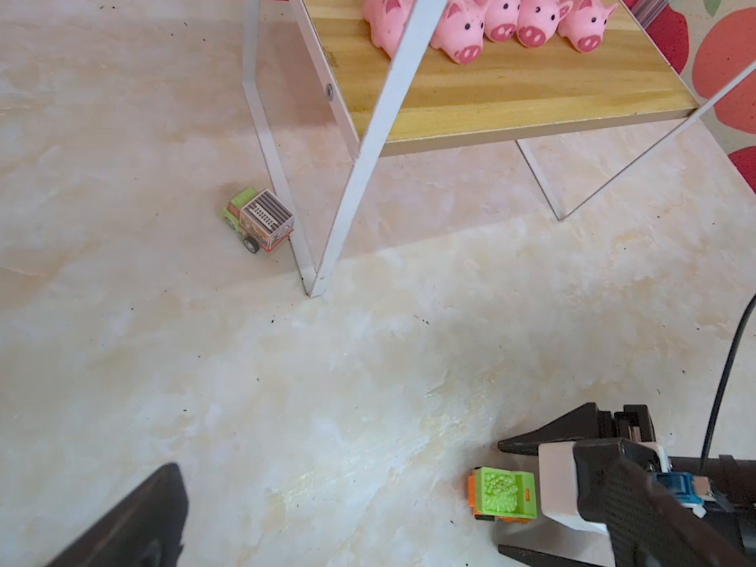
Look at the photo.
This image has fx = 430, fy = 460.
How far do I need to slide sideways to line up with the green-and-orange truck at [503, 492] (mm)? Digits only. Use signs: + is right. 72
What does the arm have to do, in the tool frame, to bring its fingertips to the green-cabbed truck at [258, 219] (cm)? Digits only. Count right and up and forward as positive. (-9.5, -4.0, 21.8)
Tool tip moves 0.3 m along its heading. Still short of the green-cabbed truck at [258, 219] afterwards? no
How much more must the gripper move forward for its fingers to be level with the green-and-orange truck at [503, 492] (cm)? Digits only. 12.0
